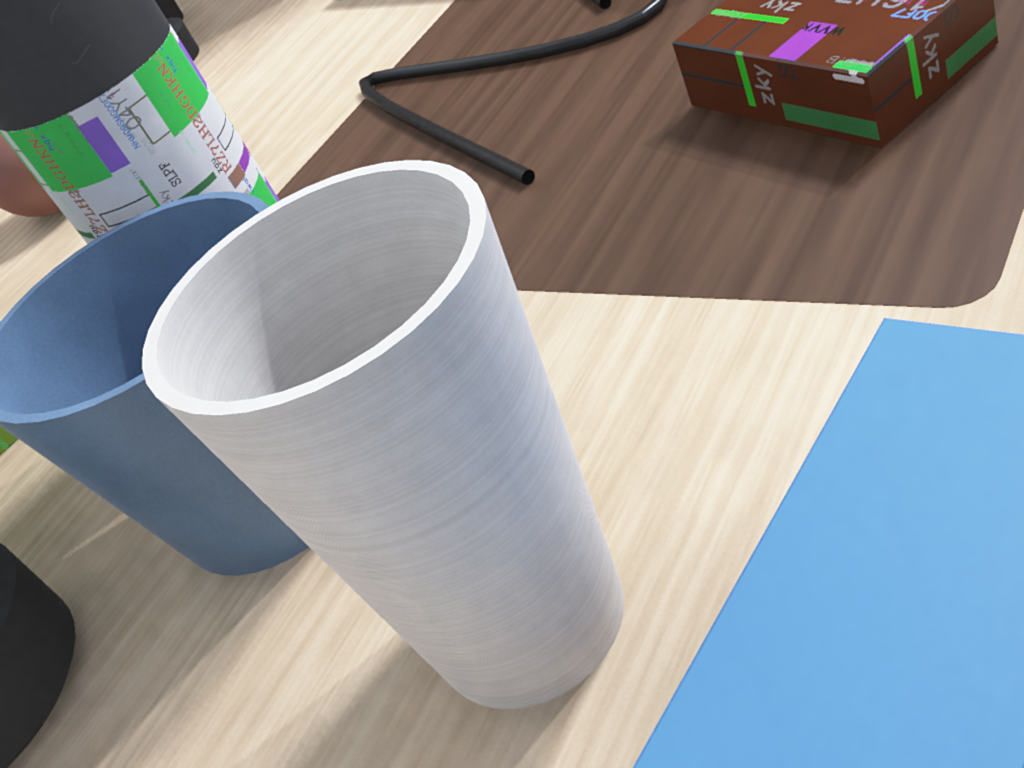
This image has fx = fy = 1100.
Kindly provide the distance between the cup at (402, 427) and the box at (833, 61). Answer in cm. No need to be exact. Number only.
23
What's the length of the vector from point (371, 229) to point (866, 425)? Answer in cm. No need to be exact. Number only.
11
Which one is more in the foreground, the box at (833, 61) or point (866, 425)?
point (866, 425)
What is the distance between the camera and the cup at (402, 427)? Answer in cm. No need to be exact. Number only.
18
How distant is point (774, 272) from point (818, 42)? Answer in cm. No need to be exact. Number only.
9
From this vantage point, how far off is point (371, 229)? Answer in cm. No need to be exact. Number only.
23
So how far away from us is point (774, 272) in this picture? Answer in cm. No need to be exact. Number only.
33
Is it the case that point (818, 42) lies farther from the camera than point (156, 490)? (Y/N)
Y.
